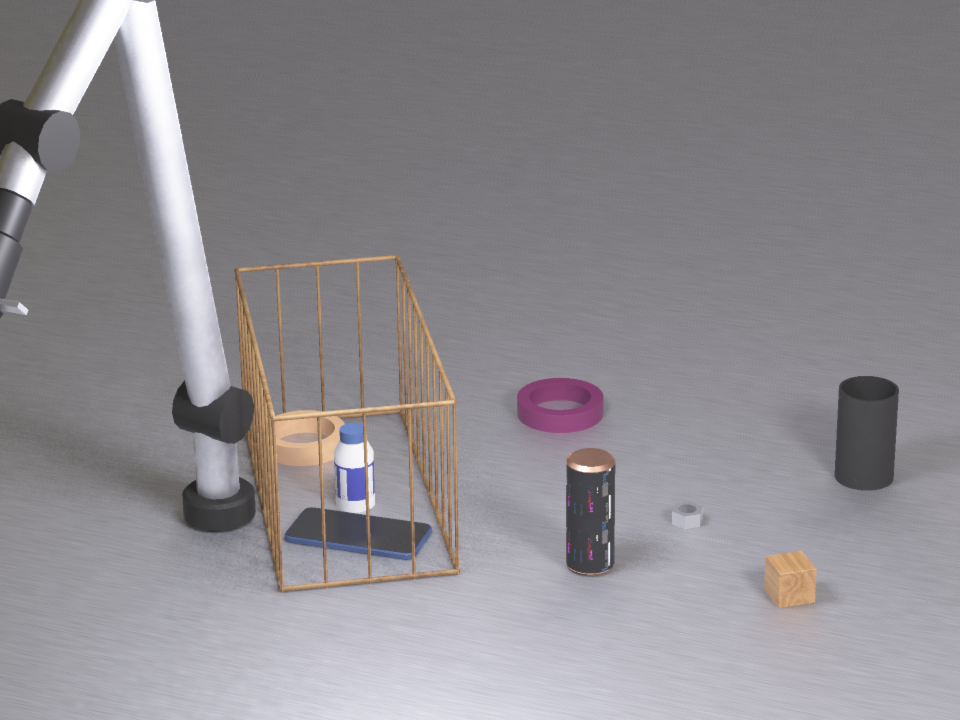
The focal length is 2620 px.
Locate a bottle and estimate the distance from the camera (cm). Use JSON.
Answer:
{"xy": [353, 470], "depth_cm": 298.0}

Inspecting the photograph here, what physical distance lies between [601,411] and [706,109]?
1146 millimetres

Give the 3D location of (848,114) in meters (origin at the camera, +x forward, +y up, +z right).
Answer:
(4.200, 0.394, 0.592)

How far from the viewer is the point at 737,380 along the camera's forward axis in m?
3.308

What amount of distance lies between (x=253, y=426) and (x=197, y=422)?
145 millimetres

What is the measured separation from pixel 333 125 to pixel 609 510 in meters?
1.500

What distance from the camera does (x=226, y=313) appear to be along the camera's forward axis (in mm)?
3518

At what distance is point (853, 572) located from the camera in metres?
2.863

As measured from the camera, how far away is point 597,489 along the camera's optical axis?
2.815 m

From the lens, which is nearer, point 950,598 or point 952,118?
point 950,598

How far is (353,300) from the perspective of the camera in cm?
355.2

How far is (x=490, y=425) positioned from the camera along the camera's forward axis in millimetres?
3202

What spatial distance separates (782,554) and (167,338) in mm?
999

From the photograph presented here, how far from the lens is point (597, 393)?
3.224 m

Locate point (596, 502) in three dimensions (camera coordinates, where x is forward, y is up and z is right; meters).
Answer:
(2.821, -0.154, 0.126)

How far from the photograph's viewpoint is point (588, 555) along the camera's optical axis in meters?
2.849

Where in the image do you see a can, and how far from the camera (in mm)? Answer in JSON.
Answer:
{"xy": [590, 511], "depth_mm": 2826}

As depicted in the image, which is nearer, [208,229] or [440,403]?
[440,403]

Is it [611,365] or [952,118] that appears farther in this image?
[952,118]
